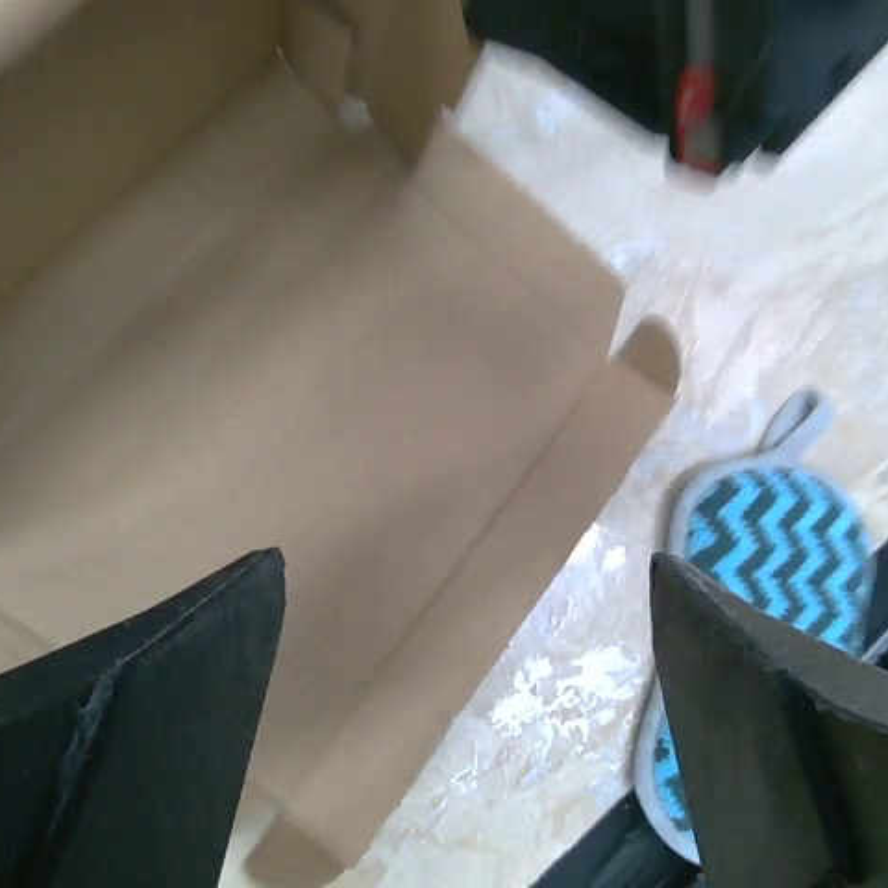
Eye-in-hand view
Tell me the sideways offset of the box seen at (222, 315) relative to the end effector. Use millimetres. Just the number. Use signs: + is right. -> -84
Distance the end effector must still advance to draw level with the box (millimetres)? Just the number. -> 112
